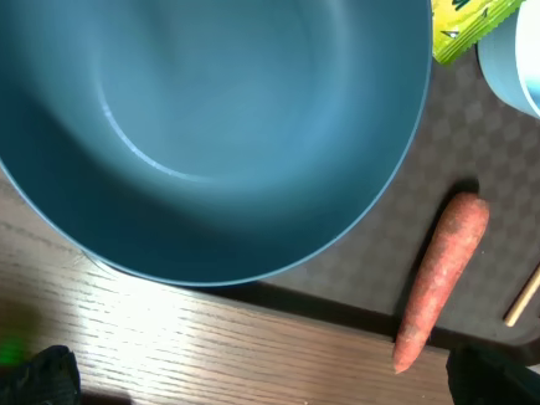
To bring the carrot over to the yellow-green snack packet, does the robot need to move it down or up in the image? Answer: Up.
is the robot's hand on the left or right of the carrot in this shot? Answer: Left.
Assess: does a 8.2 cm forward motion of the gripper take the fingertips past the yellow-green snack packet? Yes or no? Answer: No.
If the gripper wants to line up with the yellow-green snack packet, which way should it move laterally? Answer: Right.
